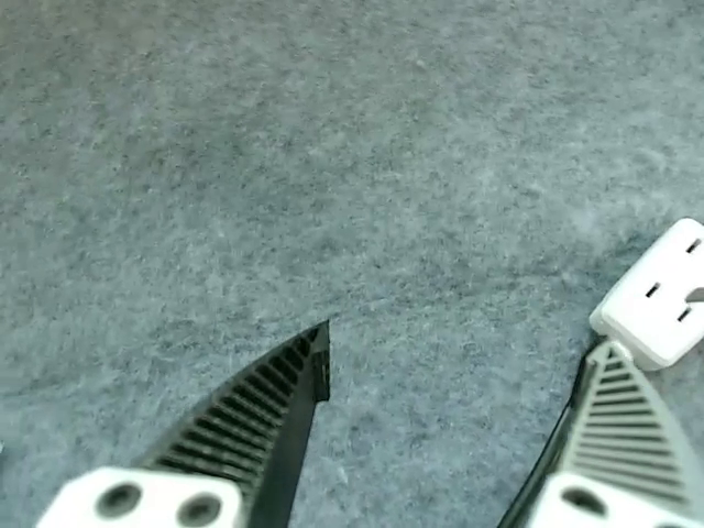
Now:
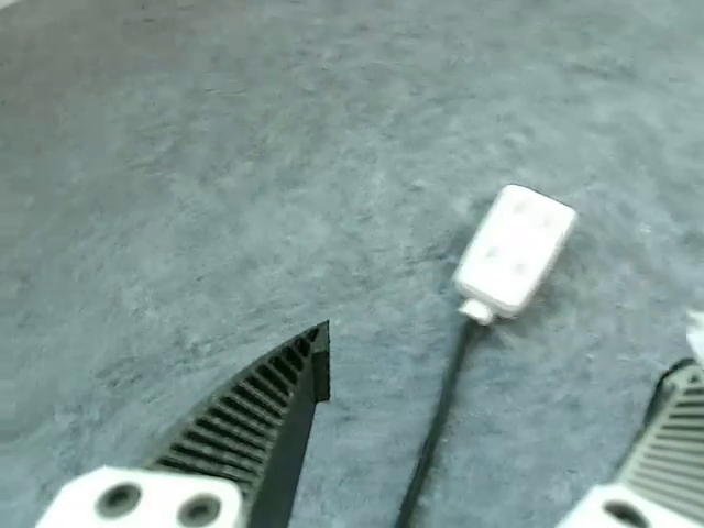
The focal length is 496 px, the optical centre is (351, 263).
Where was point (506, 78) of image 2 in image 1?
[648, 89]
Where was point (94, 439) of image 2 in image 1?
[137, 401]
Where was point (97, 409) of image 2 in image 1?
[146, 370]
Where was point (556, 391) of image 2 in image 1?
hidden
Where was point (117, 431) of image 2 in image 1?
[161, 399]
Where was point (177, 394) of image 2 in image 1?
[232, 371]
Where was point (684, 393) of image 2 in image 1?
on the gripper
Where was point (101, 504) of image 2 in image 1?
on the gripper
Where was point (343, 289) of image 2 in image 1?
[432, 291]
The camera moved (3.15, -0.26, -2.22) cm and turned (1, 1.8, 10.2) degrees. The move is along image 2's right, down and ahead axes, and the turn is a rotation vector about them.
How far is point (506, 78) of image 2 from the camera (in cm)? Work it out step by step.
Same point in image 1: (648, 89)
Lens distortion: small
With the camera's turn undone = (648, 89) rotated by (-1, -1.8, -10.2) degrees = (592, 54)
Disparity in x = 592 - 506 = 86 px
Pixels from centre = 592 - 351 = 241 px
Depth = (focal length * move right - pixels from centre * move ahead) / disparity = (496 * 3.15 - 241 * (-2.22)) / 86 = (1562.4 - (-535.02)) / 86 = 2097.42 / 86 = 24.4 cm
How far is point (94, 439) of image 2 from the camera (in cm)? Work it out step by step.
Same point in image 1: (137, 401)
Lens distortion: small
With the camera's turn undone = (137, 401) rotated by (-1, -1.8, -10.2) degrees = (146, 450)
Disparity in x = 146 - 94 = 52 px
Pixels from centre = 146 - 351 = -205 px
Depth = (focal length * move right - pixels from centre * move ahead) / disparity = (496 * 3.15 - (-205) * (-2.22)) / 52 = (1562.4 - 455.1) / 52 = 1107.3 / 52 = 21.3 cm
